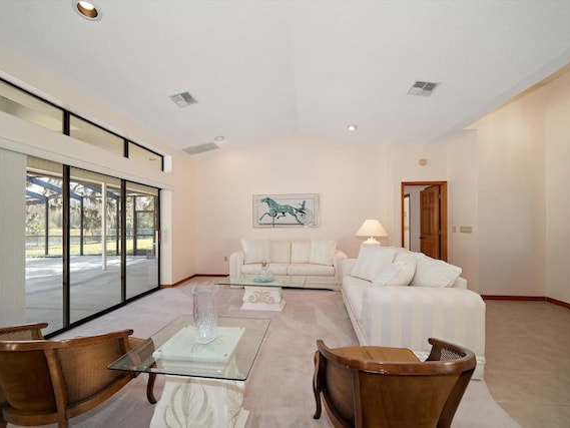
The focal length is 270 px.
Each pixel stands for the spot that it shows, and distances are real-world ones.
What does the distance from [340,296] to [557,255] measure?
3.30 m

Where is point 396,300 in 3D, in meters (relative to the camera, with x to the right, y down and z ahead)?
(0.89, 0.69, 2.12)

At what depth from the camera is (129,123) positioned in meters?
3.86

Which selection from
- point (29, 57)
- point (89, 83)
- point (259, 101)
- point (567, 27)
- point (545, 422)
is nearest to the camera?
point (545, 422)

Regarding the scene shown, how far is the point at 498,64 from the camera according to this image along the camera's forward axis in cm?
257

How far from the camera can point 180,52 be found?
2656 mm

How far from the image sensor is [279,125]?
5227mm

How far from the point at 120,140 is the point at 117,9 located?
7.11ft

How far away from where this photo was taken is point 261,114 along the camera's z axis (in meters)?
4.54

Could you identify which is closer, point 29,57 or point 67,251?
point 29,57

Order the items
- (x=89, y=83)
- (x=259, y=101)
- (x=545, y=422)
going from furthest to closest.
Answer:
1. (x=259, y=101)
2. (x=89, y=83)
3. (x=545, y=422)

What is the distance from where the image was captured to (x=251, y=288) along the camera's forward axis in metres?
3.88

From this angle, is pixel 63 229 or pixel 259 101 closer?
pixel 63 229

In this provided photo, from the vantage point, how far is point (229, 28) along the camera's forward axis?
8.06ft

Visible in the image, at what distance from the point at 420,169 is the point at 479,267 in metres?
1.93

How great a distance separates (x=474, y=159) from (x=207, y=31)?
434cm

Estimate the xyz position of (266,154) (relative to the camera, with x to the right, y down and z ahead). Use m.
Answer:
(-0.40, -1.31, 5.88)

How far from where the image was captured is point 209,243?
5.98m

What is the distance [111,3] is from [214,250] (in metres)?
4.61

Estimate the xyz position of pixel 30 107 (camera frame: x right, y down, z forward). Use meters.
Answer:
(-2.50, -1.04, 2.62)

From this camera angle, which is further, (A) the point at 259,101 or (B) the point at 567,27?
(A) the point at 259,101

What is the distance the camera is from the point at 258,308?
369 cm

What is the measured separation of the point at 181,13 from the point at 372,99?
8.25ft
